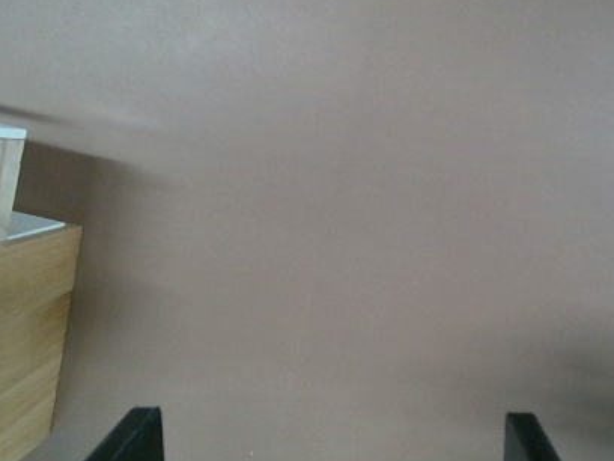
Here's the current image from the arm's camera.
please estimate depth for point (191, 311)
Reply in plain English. Its depth is about 0.689m.
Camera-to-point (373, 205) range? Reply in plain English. Approximately 0.641m.
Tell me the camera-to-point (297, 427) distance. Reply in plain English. 0.694m, roughly.
